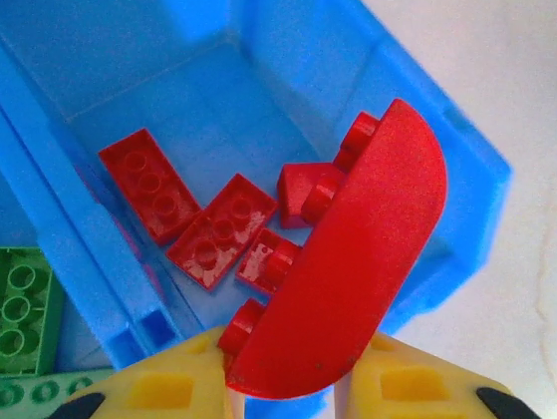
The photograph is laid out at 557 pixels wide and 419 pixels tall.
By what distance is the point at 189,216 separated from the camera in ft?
0.74

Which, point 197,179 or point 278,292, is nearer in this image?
point 278,292

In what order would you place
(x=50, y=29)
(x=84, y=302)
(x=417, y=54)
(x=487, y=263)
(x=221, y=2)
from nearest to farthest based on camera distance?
(x=84, y=302) < (x=50, y=29) < (x=221, y=2) < (x=487, y=263) < (x=417, y=54)

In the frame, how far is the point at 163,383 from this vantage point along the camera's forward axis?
0.237ft

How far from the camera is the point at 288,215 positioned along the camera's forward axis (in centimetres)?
22.3

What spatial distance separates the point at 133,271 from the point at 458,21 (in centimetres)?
33.8

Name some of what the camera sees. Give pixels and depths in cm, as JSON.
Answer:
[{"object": "blue tray", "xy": [462, 190], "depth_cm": 17.8}, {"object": "red half-round lego", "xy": [358, 254], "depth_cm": 7.3}]

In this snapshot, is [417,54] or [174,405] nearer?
[174,405]

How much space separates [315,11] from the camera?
0.641ft

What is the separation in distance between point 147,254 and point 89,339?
0.181 ft

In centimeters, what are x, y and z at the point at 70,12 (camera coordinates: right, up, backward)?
(-10.5, 9.9, -19.5)

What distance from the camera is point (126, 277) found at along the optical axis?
0.13 meters

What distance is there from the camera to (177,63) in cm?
27.1

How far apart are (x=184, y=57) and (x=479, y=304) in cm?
26.1

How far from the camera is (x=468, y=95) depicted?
307mm

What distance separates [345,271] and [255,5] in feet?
0.69

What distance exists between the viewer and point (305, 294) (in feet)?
0.24

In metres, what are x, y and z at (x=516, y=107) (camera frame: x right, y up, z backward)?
(0.192, 0.082, -0.309)
